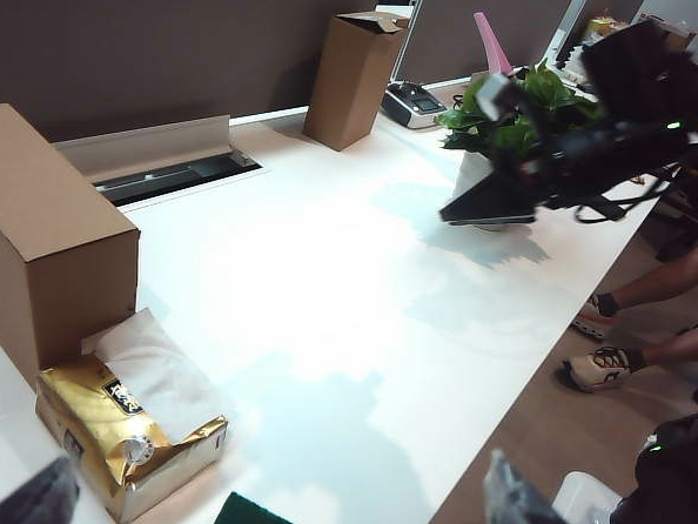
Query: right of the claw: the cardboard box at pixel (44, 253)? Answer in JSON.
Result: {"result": false}
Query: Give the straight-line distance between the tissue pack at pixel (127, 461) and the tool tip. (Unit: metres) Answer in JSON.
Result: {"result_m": 0.365}
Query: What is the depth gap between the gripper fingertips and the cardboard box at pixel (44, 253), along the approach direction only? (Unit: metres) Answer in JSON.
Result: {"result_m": 0.282}
